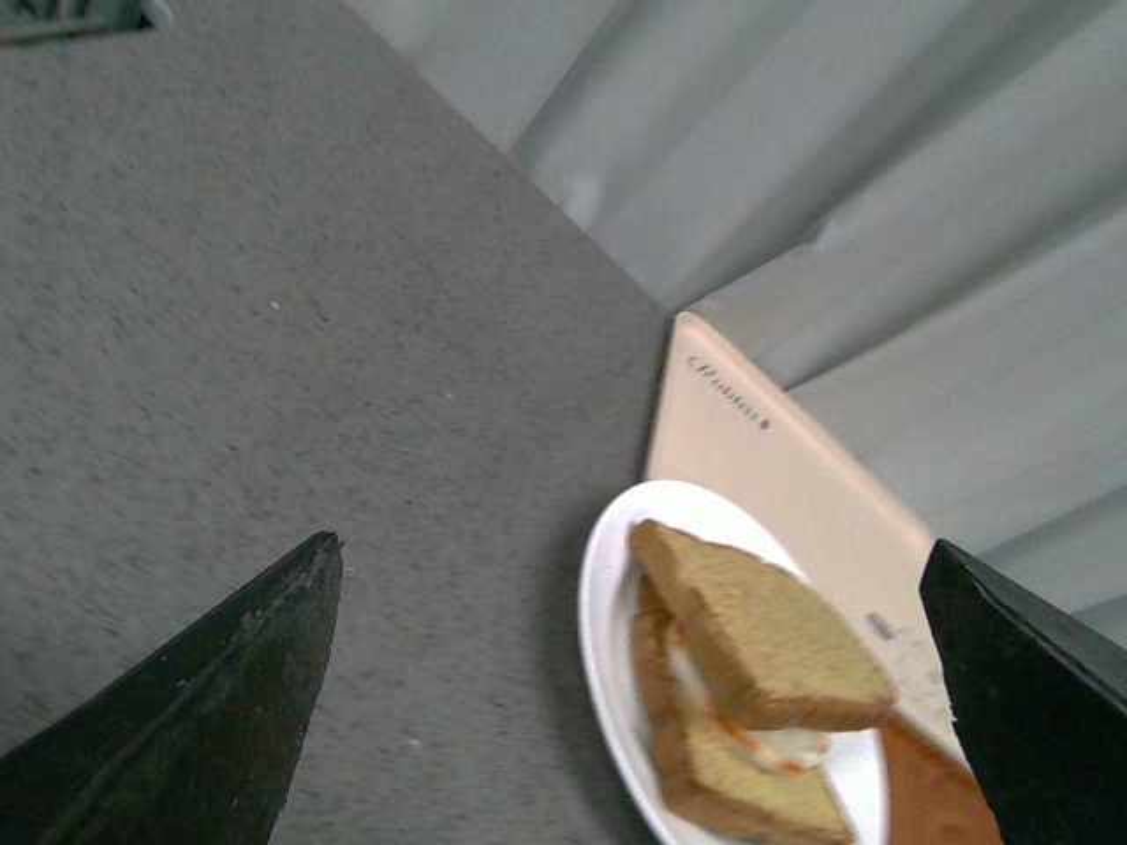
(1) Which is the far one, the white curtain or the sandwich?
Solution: The white curtain is more distant.
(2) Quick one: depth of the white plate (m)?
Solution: Close to 0.351 m.
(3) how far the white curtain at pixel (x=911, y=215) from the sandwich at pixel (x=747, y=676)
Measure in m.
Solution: About 0.401 m, straight-line.
